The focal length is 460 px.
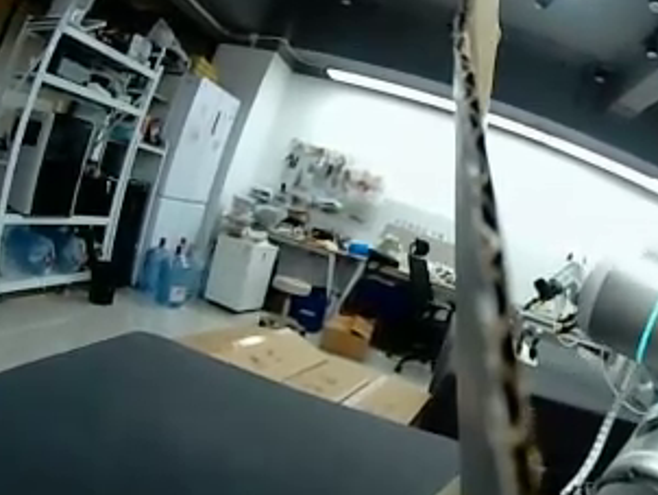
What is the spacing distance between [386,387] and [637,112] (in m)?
3.815

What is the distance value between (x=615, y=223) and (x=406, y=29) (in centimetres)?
317.8

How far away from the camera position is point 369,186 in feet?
16.694

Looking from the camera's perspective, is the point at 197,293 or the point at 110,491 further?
the point at 197,293

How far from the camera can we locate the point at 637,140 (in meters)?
3.891

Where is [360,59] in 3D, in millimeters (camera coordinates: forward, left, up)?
(4707, -218, 2020)

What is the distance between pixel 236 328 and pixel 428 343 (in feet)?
9.174

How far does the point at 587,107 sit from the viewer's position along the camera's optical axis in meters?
4.050

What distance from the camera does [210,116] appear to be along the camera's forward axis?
14.196ft

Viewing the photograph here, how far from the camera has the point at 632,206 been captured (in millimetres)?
4359

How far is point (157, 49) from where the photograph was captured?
347.6 centimetres

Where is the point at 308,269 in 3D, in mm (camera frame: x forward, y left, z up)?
(4749, 214, -216)

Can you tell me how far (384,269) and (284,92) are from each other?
100.60 inches

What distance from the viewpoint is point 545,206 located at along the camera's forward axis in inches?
181.05

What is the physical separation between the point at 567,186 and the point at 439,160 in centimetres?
146.0

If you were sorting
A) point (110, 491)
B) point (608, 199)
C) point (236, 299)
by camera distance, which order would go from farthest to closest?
1. point (608, 199)
2. point (236, 299)
3. point (110, 491)

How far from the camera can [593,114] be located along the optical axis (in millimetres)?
4029

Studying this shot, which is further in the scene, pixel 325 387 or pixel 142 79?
pixel 142 79

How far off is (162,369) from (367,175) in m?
4.591

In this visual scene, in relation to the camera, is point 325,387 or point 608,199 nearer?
point 325,387

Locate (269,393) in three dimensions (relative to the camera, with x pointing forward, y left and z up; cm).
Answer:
(69.7, 10.2, -22.1)

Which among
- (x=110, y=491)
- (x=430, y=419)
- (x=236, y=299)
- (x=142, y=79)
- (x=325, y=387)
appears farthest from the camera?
(x=236, y=299)

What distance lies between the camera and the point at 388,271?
444.4 cm
